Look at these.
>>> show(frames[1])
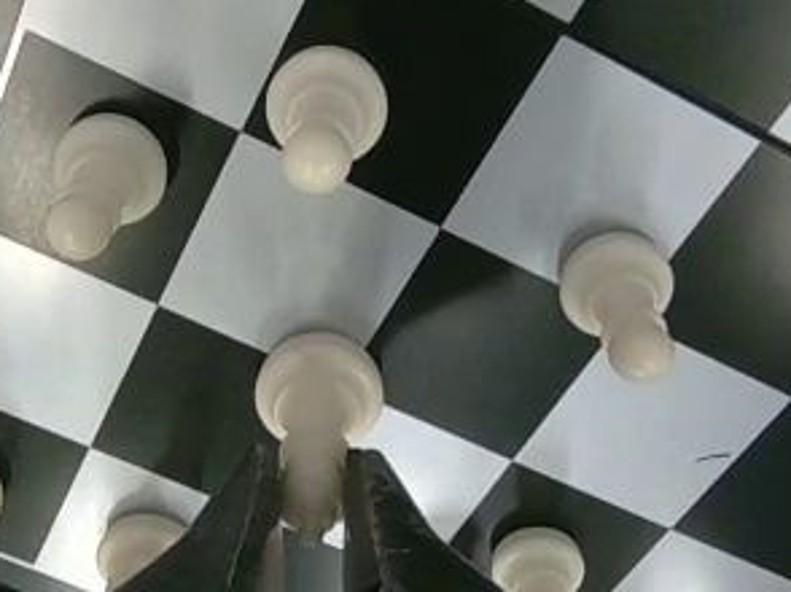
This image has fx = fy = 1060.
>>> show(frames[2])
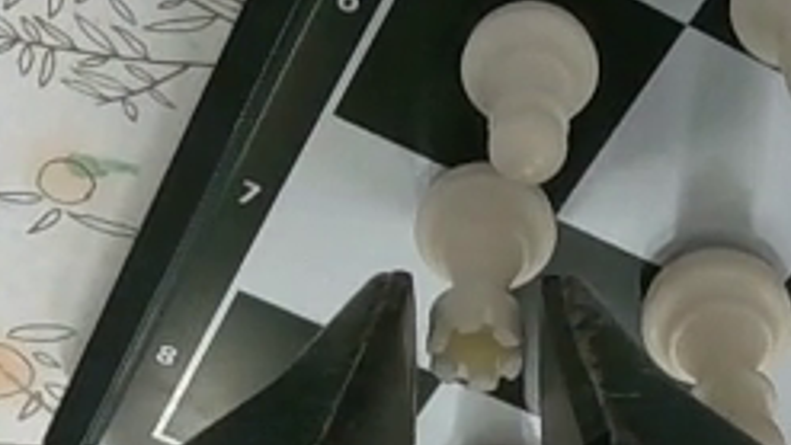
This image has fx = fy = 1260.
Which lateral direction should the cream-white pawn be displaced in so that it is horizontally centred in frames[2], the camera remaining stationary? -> Left.
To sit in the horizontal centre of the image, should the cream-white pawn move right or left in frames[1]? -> Right.
